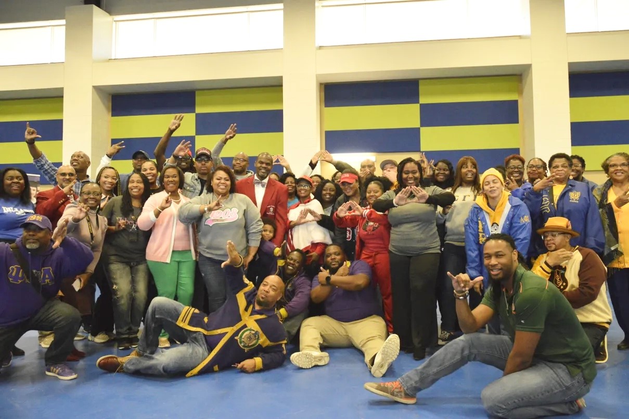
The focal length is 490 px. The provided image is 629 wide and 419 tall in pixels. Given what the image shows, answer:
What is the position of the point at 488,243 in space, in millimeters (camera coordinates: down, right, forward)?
(216, 1106, 3109)

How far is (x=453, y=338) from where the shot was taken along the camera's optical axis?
4.84 m

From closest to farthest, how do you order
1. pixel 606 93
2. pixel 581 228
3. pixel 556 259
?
pixel 556 259 → pixel 581 228 → pixel 606 93

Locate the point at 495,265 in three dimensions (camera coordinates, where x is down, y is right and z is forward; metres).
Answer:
(0.35, 1.13, 3.06)

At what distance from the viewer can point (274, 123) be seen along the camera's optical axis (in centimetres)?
1098

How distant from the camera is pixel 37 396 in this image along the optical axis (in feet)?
11.7

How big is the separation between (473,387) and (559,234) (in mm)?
1350

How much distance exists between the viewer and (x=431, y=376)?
10.6 feet

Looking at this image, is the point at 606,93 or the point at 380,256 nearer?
the point at 380,256

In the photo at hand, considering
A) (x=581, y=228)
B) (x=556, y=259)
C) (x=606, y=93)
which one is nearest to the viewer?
(x=556, y=259)

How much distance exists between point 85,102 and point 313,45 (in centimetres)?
520

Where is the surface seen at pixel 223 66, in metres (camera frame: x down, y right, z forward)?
(-3.04, -1.94, 10.48)

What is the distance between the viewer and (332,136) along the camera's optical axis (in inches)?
423

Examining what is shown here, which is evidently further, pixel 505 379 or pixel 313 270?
pixel 313 270

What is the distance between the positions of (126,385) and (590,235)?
414cm

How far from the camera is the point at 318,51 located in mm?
10172

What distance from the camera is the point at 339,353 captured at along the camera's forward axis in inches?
183

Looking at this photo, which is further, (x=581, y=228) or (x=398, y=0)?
(x=398, y=0)

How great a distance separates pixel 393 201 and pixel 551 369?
2019 millimetres

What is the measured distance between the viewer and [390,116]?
1059 centimetres

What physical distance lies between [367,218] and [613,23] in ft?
27.4

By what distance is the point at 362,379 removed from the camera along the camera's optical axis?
388cm

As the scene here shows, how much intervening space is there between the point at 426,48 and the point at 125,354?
8.10 metres
